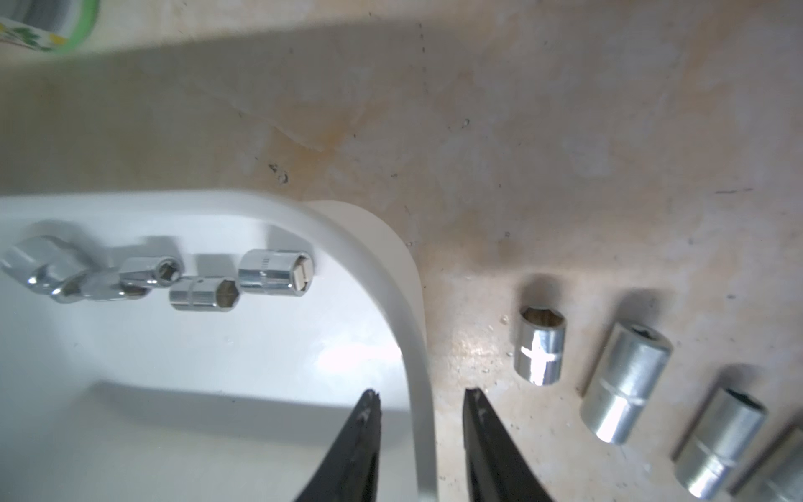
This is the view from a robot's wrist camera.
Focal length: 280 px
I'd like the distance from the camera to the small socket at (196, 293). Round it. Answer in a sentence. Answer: Seen from the camera, the small socket at (196, 293) lies at a depth of 5 in.
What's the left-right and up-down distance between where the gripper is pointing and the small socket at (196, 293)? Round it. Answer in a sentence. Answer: You point straight at the small socket at (196, 293) after moving 4 in to the left and 1 in up.
